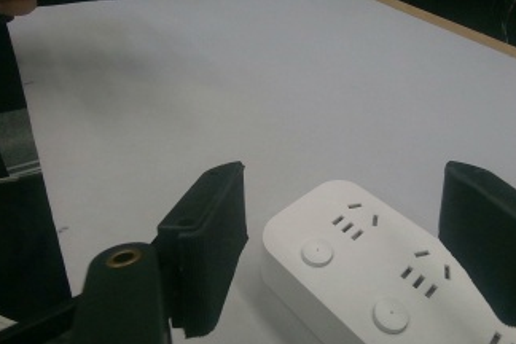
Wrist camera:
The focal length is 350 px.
**Question:** Would swinging the camera right bring the power strip closer to the middle of the image?
**Answer:** yes

**Question:** Suppose the picture is rotated 270 degrees counterclockwise. Is the power strip then in the top or bottom half?
**Answer:** bottom

**Question:** Someone sees this photo directly on a screen. Which half, left or right, should they look at to find the round button at <390, 316>?
**Answer:** right

